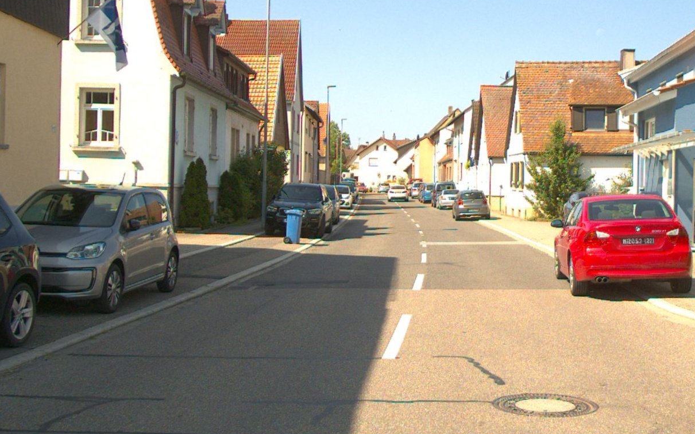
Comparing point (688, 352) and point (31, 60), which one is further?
point (31, 60)

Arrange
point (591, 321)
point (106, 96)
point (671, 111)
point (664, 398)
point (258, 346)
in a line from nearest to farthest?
1. point (664, 398)
2. point (258, 346)
3. point (591, 321)
4. point (671, 111)
5. point (106, 96)

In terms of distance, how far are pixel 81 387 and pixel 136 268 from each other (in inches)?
200

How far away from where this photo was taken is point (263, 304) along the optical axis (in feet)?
42.4

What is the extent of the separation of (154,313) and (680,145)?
14.5 m

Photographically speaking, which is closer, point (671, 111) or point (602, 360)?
point (602, 360)

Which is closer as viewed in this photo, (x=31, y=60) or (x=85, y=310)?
(x=85, y=310)

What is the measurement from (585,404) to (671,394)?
736mm

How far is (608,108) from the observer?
44.2 m

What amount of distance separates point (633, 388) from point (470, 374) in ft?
4.49

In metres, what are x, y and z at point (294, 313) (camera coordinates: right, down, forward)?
(-0.66, 1.17, 11.93)

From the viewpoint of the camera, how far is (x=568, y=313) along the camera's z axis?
38.9ft

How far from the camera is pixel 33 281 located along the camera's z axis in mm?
9432

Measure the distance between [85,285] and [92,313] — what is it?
336mm

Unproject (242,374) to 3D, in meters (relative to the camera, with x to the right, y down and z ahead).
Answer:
(-0.86, 1.24, 7.88)

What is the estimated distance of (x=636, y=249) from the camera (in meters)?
12.7

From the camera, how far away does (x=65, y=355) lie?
8.94m

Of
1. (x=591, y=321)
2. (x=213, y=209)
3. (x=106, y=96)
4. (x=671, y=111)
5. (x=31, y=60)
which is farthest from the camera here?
(x=213, y=209)

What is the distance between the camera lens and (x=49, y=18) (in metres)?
18.0

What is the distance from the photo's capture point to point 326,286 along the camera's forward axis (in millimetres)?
15695

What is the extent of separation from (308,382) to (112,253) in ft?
15.6

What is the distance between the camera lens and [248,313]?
1206 centimetres

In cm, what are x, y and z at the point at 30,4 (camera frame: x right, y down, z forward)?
(-562, -361, 1697)
